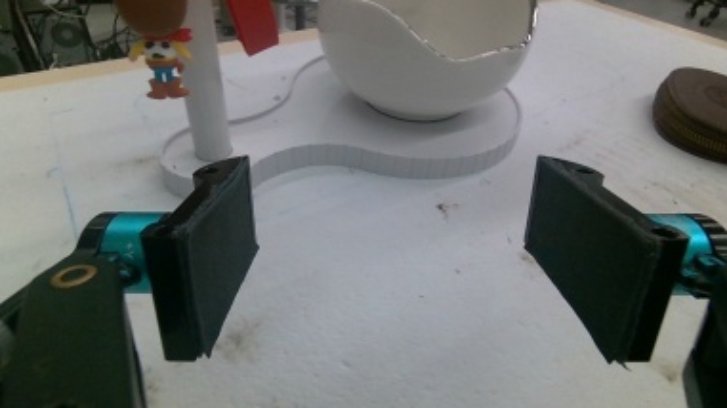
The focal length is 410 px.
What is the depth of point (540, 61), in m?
0.43
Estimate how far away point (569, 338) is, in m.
0.17
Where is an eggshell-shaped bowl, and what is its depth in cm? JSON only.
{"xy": [426, 16], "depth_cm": 31.3}
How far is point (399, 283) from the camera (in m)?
0.19
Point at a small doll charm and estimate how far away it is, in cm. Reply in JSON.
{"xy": [163, 50], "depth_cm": 15.5}
